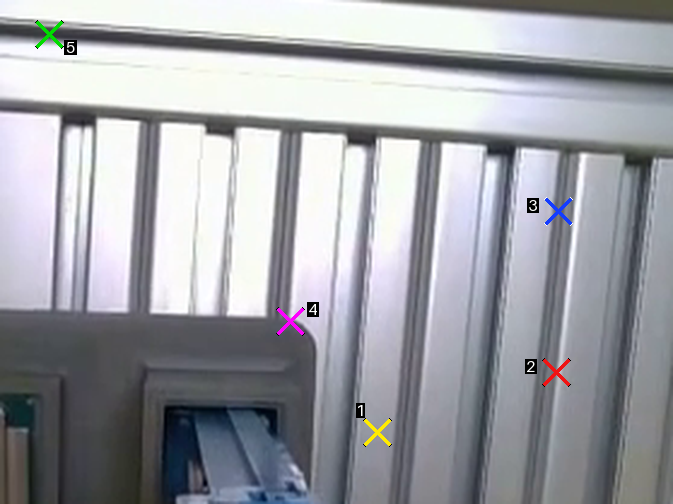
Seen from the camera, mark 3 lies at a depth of 29.1 centimeters.
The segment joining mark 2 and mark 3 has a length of 4.7 centimeters.
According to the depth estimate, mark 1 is 27.8 centimeters from the camera.
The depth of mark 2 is 28.9 centimeters.
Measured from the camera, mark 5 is 26.5 centimeters away.
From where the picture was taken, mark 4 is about 27.3 centimeters away.
